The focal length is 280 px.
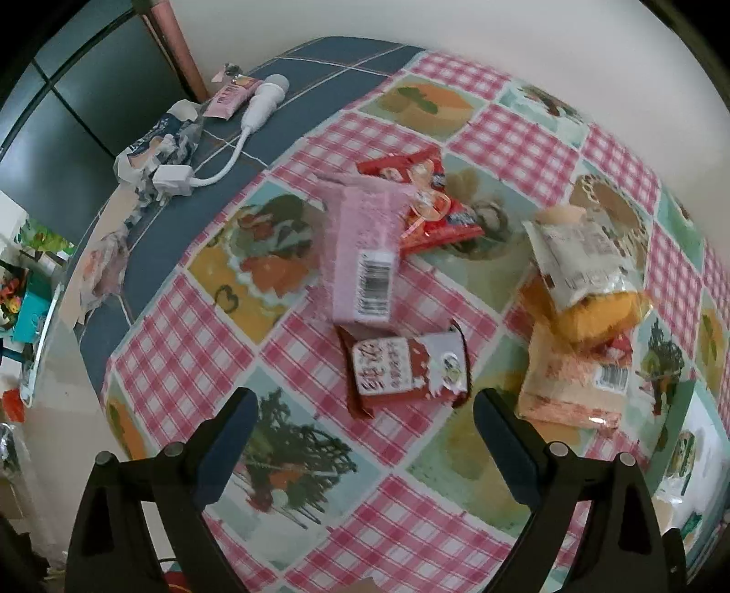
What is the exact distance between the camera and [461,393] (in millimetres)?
149

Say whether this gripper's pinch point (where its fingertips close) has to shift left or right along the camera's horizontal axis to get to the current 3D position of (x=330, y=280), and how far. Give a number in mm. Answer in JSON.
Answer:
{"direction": "left", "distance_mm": 19}

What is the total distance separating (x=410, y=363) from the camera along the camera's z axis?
0.156 m

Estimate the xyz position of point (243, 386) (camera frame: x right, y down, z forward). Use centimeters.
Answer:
(-8.8, 5.3, 18.8)

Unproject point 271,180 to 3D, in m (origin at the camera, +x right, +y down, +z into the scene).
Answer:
(-0.090, -0.130, 0.241)

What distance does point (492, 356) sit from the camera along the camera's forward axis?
0.578ft

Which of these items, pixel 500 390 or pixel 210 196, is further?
pixel 210 196

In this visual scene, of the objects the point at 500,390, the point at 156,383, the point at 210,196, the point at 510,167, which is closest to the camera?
the point at 500,390

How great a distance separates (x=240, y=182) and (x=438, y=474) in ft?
1.024

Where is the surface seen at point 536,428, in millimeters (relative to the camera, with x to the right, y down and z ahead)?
(121, 80, 158)

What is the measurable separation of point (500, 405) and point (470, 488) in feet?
0.347

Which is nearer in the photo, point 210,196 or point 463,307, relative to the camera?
point 463,307

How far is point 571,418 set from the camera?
0.138 meters

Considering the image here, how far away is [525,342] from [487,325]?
0.107 ft

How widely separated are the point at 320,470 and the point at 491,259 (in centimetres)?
19.5

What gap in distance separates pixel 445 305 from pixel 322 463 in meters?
0.137

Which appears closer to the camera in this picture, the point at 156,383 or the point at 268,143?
the point at 156,383

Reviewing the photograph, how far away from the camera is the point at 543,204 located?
205 mm

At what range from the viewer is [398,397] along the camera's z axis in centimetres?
15.2

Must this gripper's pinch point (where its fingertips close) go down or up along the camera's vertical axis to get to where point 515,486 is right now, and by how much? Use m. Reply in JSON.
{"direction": "down", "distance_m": 0.020}

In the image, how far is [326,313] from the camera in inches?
6.71

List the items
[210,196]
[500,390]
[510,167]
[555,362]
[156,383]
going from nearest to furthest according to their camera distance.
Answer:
1. [555,362]
2. [500,390]
3. [156,383]
4. [510,167]
5. [210,196]

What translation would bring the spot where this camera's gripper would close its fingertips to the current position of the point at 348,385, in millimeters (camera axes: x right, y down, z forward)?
(-9, 6, 28)

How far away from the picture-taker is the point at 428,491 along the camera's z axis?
0.509ft

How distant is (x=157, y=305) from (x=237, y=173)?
160mm

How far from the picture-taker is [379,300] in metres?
0.164

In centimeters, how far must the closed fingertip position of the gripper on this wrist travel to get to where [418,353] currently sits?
4.3
